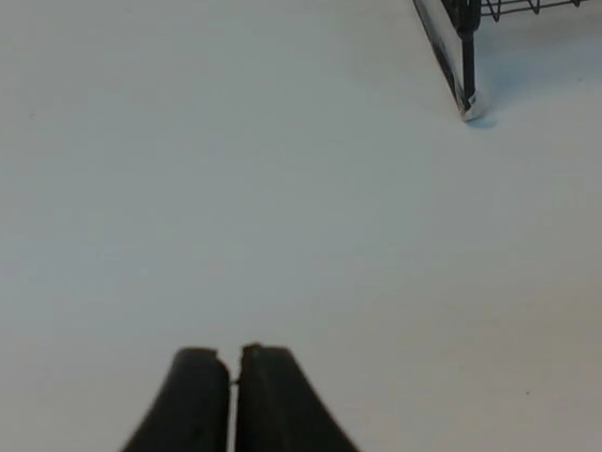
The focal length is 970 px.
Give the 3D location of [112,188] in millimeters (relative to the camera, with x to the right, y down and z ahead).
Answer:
(-76, -15, 384)

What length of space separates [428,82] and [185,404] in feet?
1.100

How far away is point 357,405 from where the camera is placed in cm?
31.1

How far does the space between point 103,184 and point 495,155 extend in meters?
0.155

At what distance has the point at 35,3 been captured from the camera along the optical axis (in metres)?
0.478

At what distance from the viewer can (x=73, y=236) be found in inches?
14.43

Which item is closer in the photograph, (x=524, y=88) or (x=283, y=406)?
(x=283, y=406)

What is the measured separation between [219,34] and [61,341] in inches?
7.15

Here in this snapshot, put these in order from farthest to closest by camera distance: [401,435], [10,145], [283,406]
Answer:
[10,145] > [401,435] > [283,406]

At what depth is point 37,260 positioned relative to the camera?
360mm

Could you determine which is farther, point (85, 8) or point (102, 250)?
point (85, 8)

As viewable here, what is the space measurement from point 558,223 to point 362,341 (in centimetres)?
8.8

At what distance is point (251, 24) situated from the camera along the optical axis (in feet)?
1.492

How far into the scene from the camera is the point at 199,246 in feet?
1.181

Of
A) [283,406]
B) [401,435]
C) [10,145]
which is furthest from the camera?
[10,145]

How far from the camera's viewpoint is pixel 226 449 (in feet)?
0.323

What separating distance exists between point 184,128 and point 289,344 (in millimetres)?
122

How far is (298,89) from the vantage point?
41.9 cm

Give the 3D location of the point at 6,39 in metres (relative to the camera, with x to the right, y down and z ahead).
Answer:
(-0.143, -0.091, 0.459)

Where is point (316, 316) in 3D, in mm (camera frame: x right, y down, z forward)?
(5, 31, 336)

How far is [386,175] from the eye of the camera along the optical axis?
380mm

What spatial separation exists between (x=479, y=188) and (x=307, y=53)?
110 millimetres

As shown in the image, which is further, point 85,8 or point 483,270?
point 85,8
